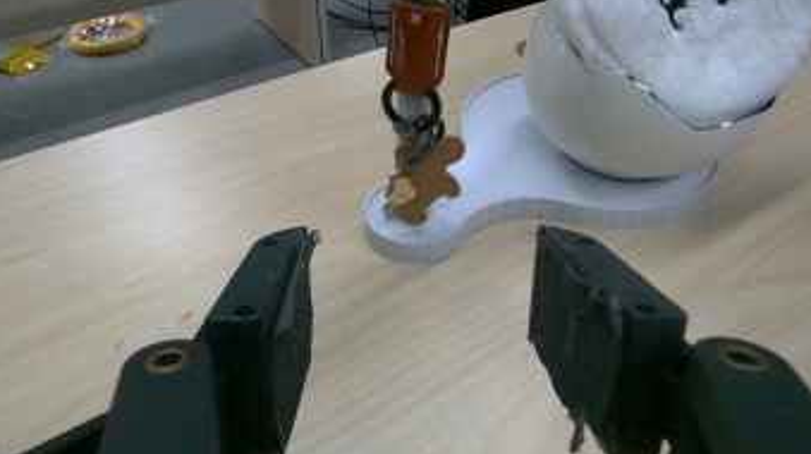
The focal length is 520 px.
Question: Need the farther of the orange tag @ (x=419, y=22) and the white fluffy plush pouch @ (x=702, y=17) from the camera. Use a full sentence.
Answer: Between the orange tag @ (x=419, y=22) and the white fluffy plush pouch @ (x=702, y=17), the one lying at greater depth is the white fluffy plush pouch.

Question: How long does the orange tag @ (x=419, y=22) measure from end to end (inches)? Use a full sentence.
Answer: The length of the orange tag @ (x=419, y=22) is about 1.5 in.

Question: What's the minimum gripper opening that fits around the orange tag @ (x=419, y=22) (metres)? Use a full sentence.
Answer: The estimated width of the orange tag @ (x=419, y=22) is 0.024 m.

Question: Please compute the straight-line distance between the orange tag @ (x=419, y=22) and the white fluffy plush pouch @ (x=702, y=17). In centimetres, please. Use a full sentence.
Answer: A string stretched from the orange tag @ (x=419, y=22) to the white fluffy plush pouch @ (x=702, y=17) would measure 15.4 cm.

